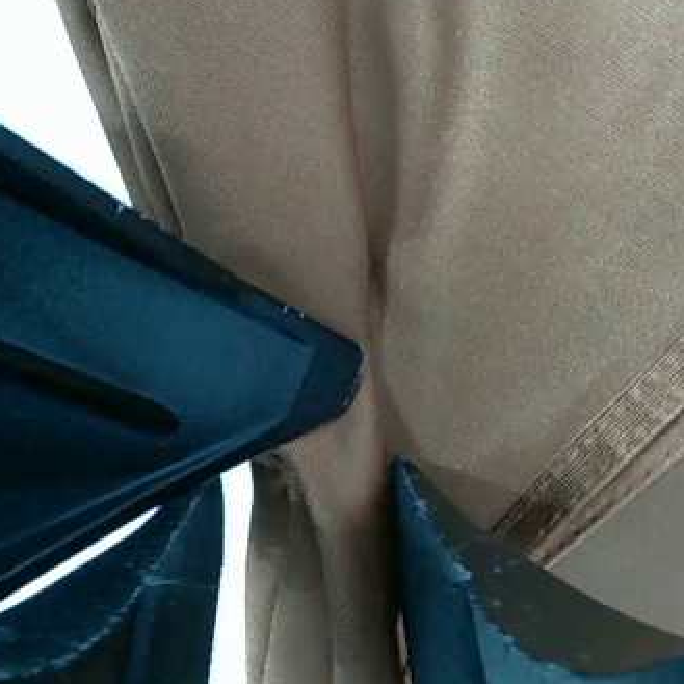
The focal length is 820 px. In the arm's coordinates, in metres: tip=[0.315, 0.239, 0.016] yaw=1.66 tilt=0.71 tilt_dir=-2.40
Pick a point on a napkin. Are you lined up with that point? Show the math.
Napkin: at (653, 123)
Where the gripper would land if lowered vertically: (305, 487)
Error right in the image ≈ 0.052 m
Error up in the image ≈ 0.064 m
Image right, in the arm's axes = (cos(yaw), sin(yaw)) = (cos(1.66), sin(1.66)) = (-0.089, 0.996)
Image up, in the arm's axes = (-sin(yaw), cos(yaw)) = (-0.996, -0.089)
Move = error right × image right + error up × image up = 0.052 × (-0.089, 0.996) + 0.064 × (-0.996, -0.089) = (-0.068, 0.046) m
New position = tip + move = (0.315, 0.239) + (-0.068, 0.046) = (0.247, 0.285) m
Distance to move = √((-0.068)² + 0.046²) = 0.082 m
Lined up (within 0.02 m)? 0.082 ≥ 0.02, so no
